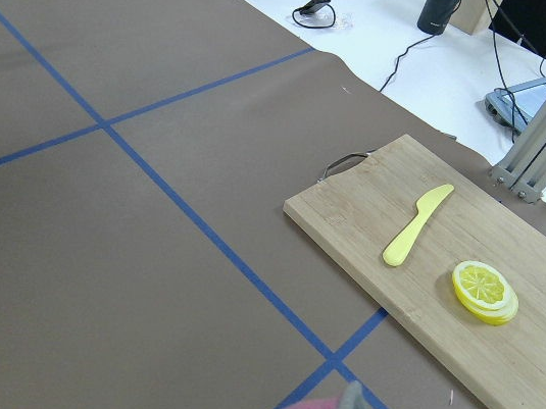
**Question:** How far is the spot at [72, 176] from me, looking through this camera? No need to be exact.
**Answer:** approximately 528 mm

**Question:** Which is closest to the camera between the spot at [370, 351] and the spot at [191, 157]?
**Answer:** the spot at [370, 351]

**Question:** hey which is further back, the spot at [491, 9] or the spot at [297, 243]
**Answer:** the spot at [491, 9]

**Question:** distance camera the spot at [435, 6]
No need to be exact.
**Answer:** approximately 1146 mm

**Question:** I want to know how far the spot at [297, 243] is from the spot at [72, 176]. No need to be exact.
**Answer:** approximately 261 mm

